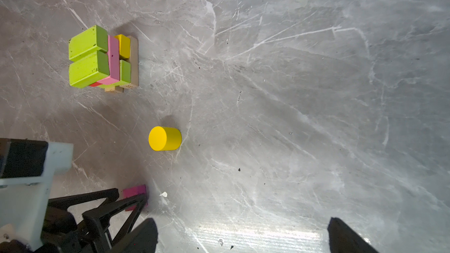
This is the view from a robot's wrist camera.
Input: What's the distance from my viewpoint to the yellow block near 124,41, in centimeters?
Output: Approx. 26.7 centimeters.
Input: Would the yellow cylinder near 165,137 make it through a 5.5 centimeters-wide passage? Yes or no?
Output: Yes.
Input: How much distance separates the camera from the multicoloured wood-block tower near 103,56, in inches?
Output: Approx. 9.4 inches.
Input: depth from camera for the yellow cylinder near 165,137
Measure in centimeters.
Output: Approx. 22.2 centimeters.
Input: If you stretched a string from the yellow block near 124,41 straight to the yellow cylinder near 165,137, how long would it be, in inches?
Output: Approx. 6.5 inches.
